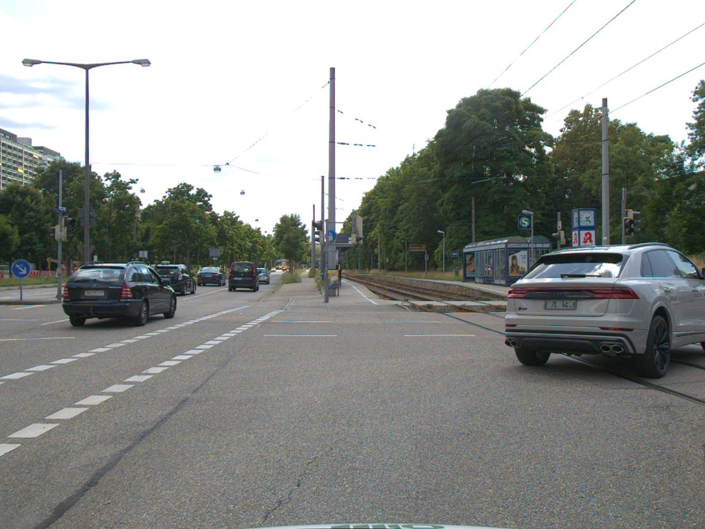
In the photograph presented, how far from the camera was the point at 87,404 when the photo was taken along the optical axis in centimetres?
745

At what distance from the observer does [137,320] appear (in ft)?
52.5

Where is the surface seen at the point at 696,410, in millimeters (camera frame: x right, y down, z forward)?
(3418, 1385, 7093)

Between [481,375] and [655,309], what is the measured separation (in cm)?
235

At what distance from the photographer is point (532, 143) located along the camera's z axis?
7534 cm

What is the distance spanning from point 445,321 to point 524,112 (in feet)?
198

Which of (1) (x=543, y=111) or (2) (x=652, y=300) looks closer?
(2) (x=652, y=300)

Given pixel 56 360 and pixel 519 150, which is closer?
pixel 56 360

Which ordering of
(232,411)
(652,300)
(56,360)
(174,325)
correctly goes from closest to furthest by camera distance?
1. (232,411)
2. (652,300)
3. (56,360)
4. (174,325)

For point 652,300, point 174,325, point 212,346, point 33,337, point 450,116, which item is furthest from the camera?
point 450,116

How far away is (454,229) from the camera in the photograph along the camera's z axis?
7428 centimetres

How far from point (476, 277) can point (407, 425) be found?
46.5 meters

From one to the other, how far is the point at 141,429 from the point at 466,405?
129 inches

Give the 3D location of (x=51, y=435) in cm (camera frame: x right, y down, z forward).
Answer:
(-260, 141, 615)

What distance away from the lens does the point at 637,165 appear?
68.0m

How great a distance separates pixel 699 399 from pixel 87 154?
1172 inches

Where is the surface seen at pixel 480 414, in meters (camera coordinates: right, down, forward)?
(1.24, 1.39, 6.95)

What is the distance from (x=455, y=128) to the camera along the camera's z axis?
245 ft

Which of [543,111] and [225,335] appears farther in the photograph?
[543,111]

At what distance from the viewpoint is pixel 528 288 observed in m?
9.35

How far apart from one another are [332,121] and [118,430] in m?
29.8

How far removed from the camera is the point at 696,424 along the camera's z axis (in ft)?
21.1

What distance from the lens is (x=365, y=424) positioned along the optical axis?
6701 millimetres
